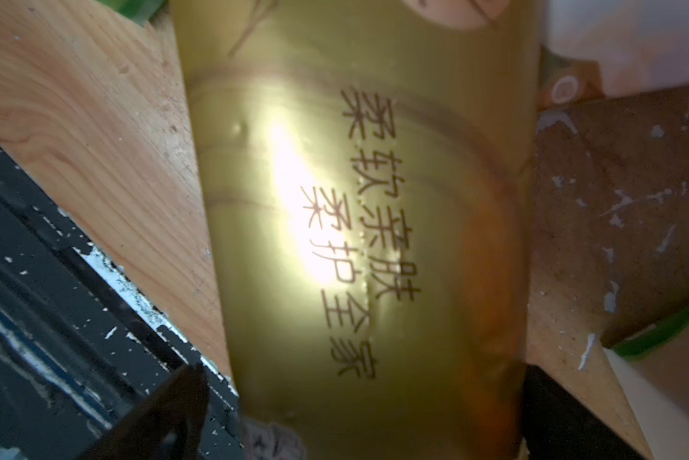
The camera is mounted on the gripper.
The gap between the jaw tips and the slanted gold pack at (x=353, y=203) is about 6 cm.
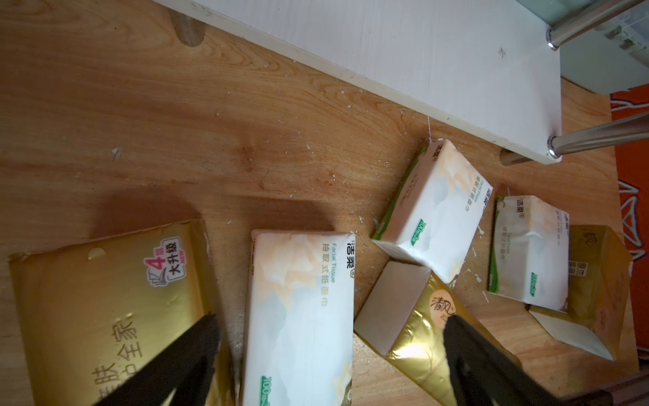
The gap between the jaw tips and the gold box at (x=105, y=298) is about 12 cm.
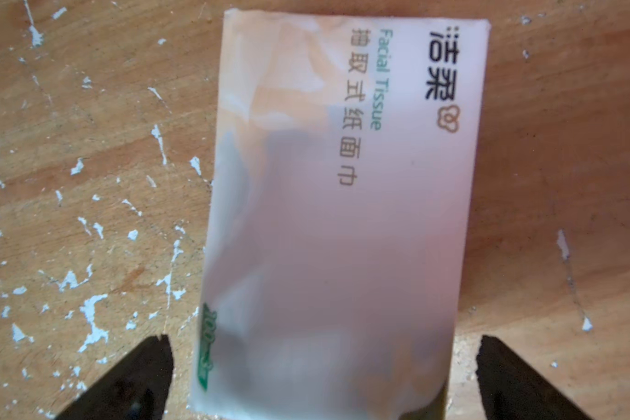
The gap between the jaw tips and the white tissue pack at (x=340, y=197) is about 5 cm.
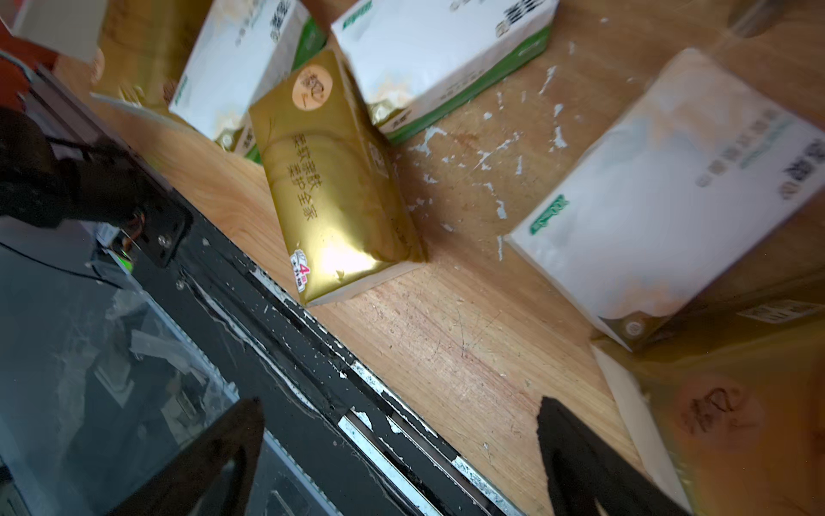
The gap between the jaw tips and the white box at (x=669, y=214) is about 16 cm.
